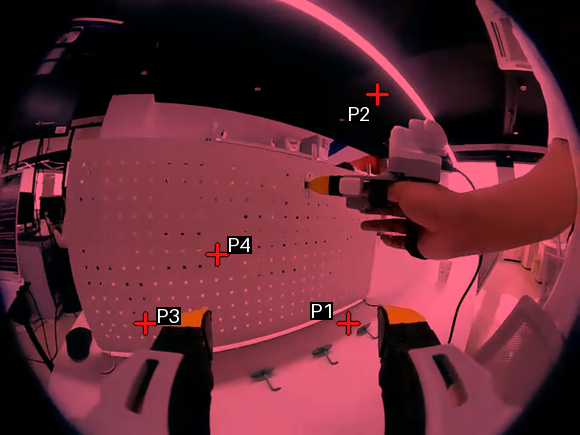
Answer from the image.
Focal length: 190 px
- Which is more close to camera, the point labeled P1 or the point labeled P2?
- The point labeled P1
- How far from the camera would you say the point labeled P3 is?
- 8.4 inches
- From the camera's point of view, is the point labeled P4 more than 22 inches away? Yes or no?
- No
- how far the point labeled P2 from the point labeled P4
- 122.8 inches
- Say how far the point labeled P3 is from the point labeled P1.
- 17.2 inches
